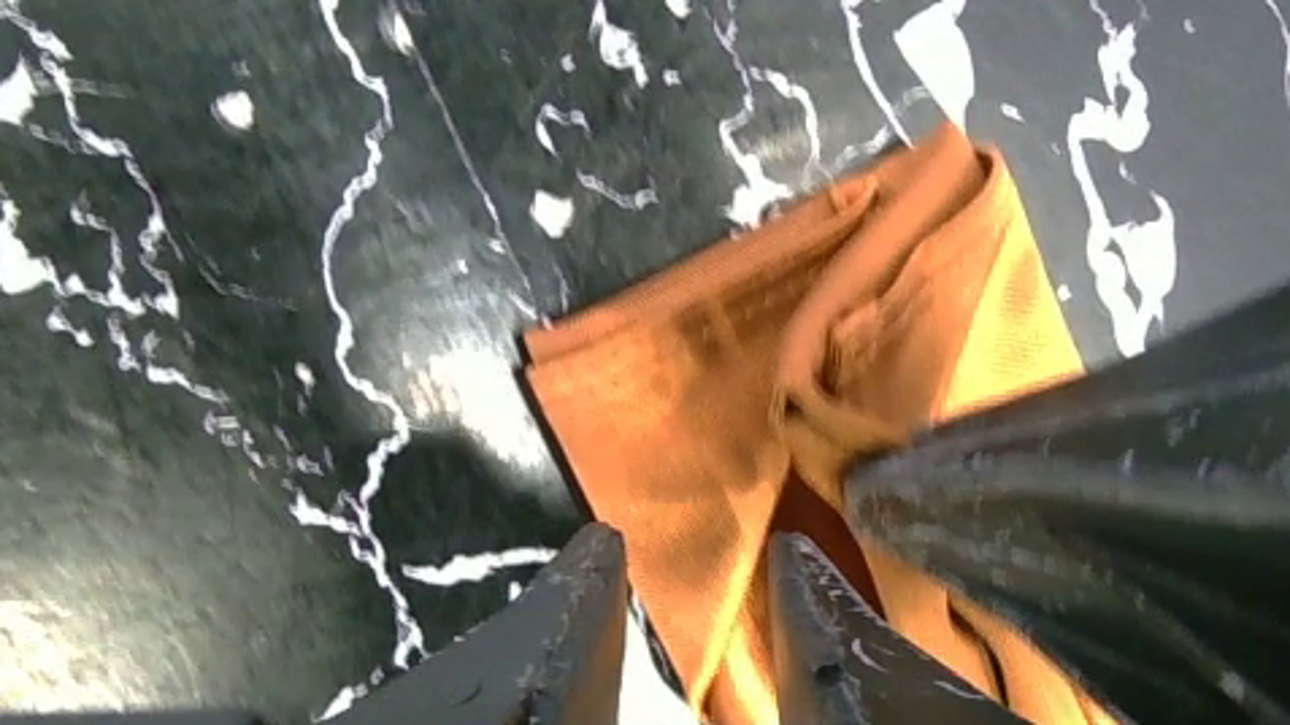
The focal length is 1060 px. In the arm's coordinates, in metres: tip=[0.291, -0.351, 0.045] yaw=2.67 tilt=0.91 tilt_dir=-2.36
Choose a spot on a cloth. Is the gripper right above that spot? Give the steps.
Cloth: pixel (709, 401)
Going straight down, the gripper lands at: (652, 544)
Offset right in the image ~ 0.007 m
Offset up in the image ~ 0.023 m
Image right, in the arm's axes = (cos(yaw), sin(yaw)) = (cos(2.67), sin(2.67)) = (-0.891, 0.454)
Image up, in the arm's axes = (-sin(yaw), cos(yaw)) = (-0.454, -0.891)
Move = offset right * image right + offset up * image up = 0.007 * (-0.891, 0.454) + 0.023 * (-0.454, -0.891) = (-0.017, -0.017) m
Target = tip + move = (0.291, -0.351) + (-0.017, -0.017) = (0.274, -0.368) m
Length of the move = sqrt((-0.017)**2 + (-0.017)**2) = 0.024 m
Lined up (within 0.02 m)? 0.024 >= 0.02, so no
